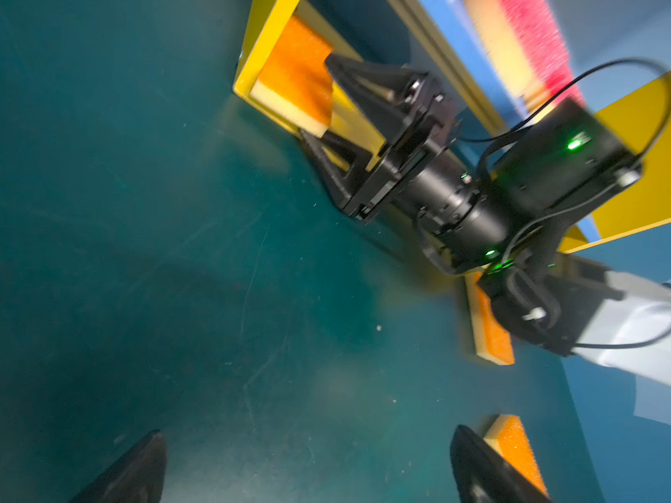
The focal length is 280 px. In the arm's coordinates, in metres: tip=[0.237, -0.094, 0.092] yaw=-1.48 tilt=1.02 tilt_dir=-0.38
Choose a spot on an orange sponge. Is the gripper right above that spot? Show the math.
Orange sponge: at (295, 73)
Where the gripper would land: (214, 425)
Gap right in the image ≈ 0.026 m
Gap up in the image ≈ 0.257 m
Image right, in the arm's axes = (cos(yaw), sin(yaw)) = (cos(-1.48), sin(-1.48)) = (0.091, -0.996)
Image up, in the arm's axes = (-sin(yaw), cos(yaw)) = (0.996, 0.091)
Move = gap right × image right + gap up × image up = 0.026 × (0.091, -0.996) + 0.257 × (0.996, 0.091) = (0.258, -0.003) m
New position = tip + move = (0.237, -0.094) + (0.258, -0.003) = (0.495, -0.097) m
Length of the move = √(0.258² + (-0.003)²) = 0.258 m
Lined up (within 0.02 m)? 0.258 ≥ 0.02, so no
